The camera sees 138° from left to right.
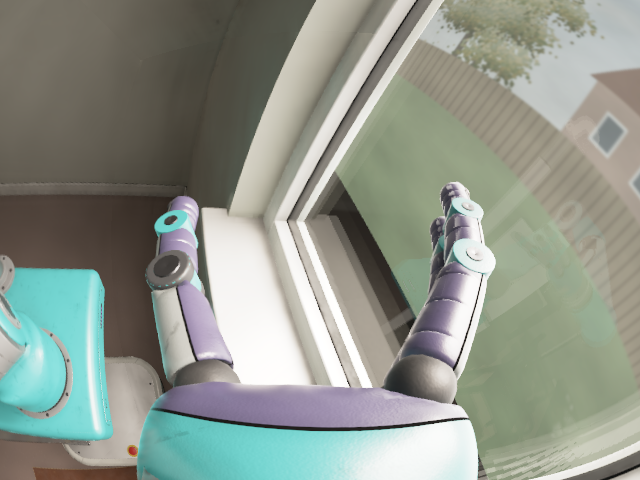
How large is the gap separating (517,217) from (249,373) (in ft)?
5.996

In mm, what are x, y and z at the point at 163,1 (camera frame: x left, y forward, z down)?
(728, 722, -1110)

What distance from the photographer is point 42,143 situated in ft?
2.934

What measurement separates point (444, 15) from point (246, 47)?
2.412 meters

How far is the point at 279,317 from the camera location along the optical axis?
0.475 metres

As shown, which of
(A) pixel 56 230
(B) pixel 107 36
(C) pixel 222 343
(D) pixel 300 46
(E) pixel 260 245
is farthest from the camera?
(A) pixel 56 230

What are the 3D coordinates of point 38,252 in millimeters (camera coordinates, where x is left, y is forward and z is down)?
(1645, 923, 73)

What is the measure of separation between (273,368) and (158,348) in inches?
39.98

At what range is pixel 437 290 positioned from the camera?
0.064 m

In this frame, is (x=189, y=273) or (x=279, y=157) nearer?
(x=189, y=273)

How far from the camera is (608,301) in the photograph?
0.865 metres

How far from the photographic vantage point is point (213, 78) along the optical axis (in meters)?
1.062

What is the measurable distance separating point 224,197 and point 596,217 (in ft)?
6.262

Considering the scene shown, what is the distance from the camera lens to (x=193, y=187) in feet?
4.171

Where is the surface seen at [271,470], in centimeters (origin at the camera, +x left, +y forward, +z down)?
(0.7, 2.6, 3.1)

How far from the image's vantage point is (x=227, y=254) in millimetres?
511

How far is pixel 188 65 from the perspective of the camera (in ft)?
3.460

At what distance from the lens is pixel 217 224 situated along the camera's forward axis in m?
0.546

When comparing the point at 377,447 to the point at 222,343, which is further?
the point at 222,343

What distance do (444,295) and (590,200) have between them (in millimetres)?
1864

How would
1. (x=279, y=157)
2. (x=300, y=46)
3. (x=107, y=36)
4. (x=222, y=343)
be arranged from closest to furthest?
(x=222, y=343) < (x=300, y=46) < (x=279, y=157) < (x=107, y=36)

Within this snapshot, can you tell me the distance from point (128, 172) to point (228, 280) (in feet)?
4.927
